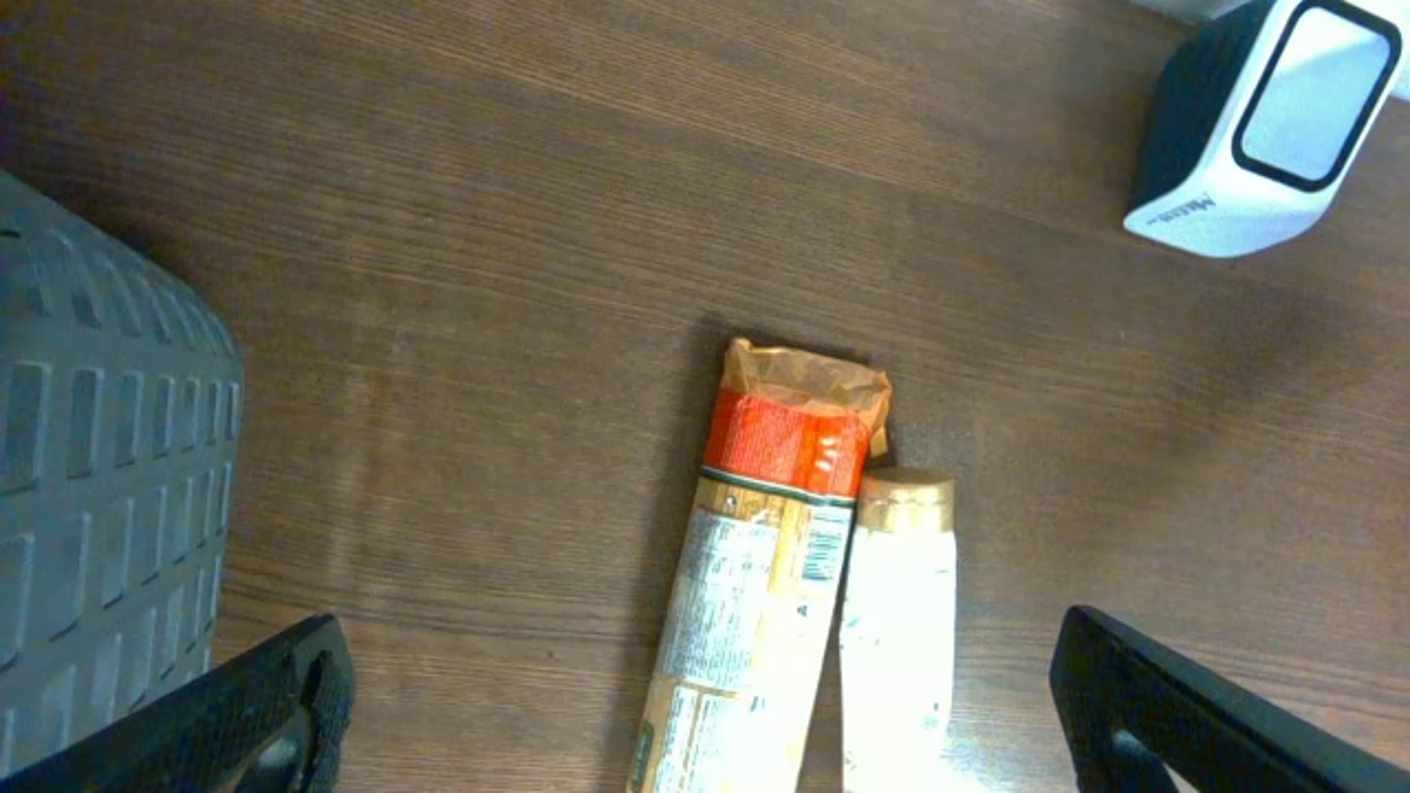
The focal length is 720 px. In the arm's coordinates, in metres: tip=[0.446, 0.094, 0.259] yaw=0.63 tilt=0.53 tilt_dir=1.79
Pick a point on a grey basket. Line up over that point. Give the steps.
Grey basket: pixel (120, 355)
Spot straight below the gripper: (580, 477)
Offset right in the image ~ -0.129 m
Offset up in the image ~ 0.045 m
Image right, in the arm's axes = (cos(yaw), sin(yaw)) = (cos(0.63), sin(0.63)) = (0.808, 0.589)
Image up, in the arm's axes = (-sin(yaw), cos(yaw)) = (-0.589, 0.808)
Move = offset right * image right + offset up * image up = -0.129 * (0.808, 0.589) + 0.045 * (-0.589, 0.808) = (-0.131, -0.040) m
New position = tip + move = (0.446, 0.094) + (-0.131, -0.040) = (0.315, 0.054) m
Distance to move = sqrt((-0.131)**2 + (-0.040)**2) = 0.137 m
Lined up to begin with (within 0.02 m)? 0.137 >= 0.02, so no
